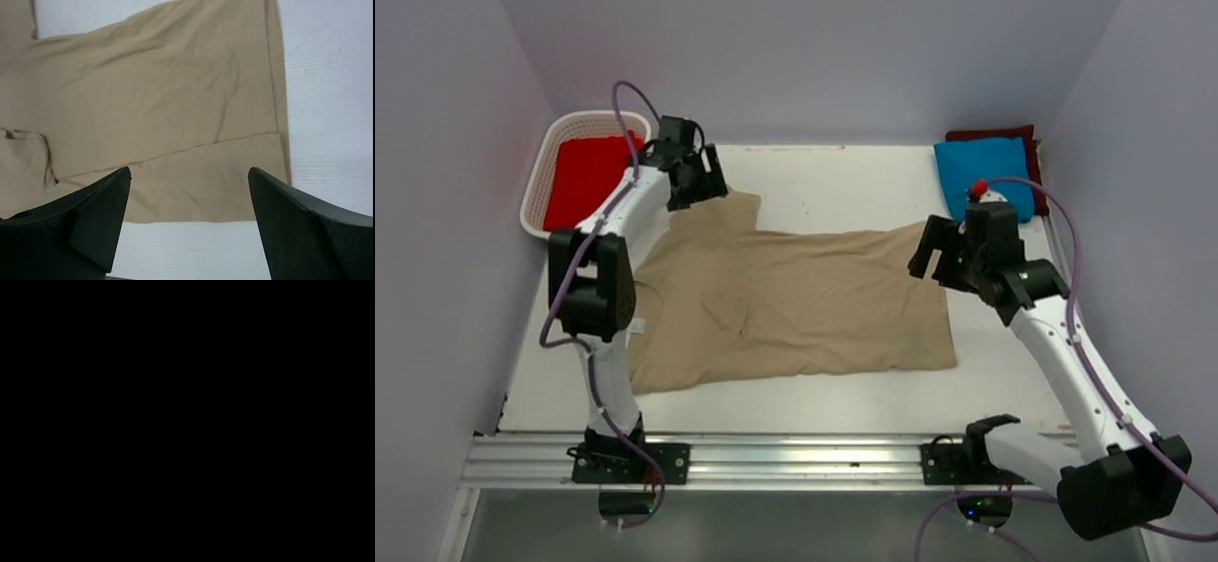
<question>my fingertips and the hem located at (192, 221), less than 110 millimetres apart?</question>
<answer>no</answer>
